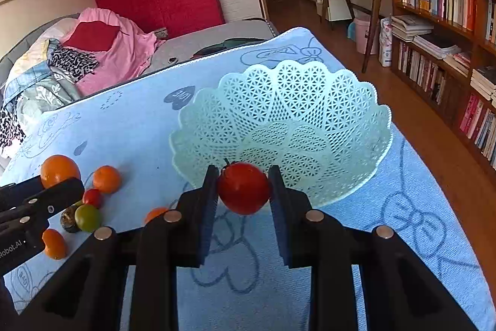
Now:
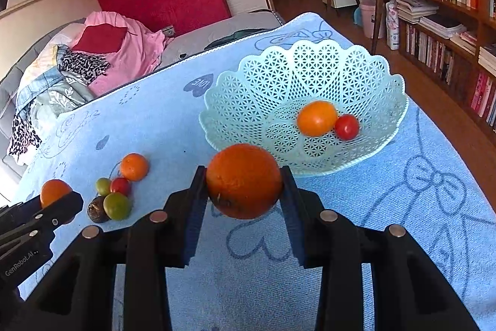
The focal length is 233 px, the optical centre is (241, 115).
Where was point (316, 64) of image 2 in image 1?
[301, 86]
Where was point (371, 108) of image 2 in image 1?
[354, 139]
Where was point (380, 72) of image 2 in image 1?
[367, 100]
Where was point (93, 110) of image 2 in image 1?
[75, 112]
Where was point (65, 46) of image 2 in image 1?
[56, 41]
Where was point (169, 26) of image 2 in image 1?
[162, 28]
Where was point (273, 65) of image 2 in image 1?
[256, 85]
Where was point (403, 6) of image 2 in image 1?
[397, 24]
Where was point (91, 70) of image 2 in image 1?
[79, 68]
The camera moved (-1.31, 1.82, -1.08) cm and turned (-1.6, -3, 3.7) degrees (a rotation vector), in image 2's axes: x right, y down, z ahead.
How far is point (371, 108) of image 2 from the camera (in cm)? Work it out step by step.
Same point in image 1: (354, 139)
Lens distortion: too large to triangulate
Depth by eye ≈ 22.7 cm
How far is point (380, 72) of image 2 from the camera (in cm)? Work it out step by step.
Same point in image 1: (367, 100)
Lens distortion: too large to triangulate
Depth by eye ≈ 22.6 cm
